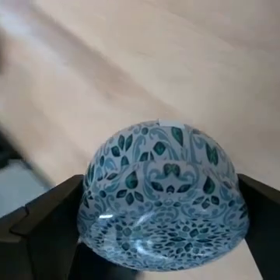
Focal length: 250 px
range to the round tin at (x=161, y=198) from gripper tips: 0.031 m
